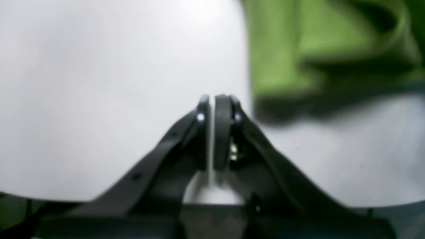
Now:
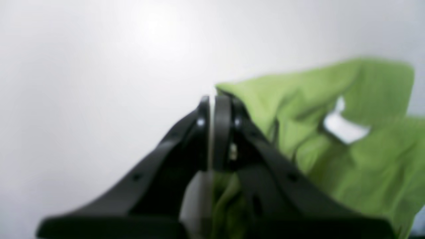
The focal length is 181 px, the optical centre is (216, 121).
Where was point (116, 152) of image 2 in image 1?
out of view
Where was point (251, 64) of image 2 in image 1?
out of view
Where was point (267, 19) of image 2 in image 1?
out of view
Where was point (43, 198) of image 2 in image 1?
out of view
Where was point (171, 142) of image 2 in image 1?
on the gripper
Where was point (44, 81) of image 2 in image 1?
out of view
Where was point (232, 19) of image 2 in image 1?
out of view
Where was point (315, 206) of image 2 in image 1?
on the gripper
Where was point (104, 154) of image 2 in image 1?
out of view
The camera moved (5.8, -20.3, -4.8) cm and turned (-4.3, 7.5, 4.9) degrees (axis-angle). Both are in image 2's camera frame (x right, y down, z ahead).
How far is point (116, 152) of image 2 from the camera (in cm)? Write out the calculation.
Same point in image 1: out of view, so can't triangulate
Estimated depth ≈ 12.7 cm
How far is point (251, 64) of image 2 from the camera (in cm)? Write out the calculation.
Same point in image 1: out of view, so can't triangulate
Estimated depth ≈ 12.4 cm
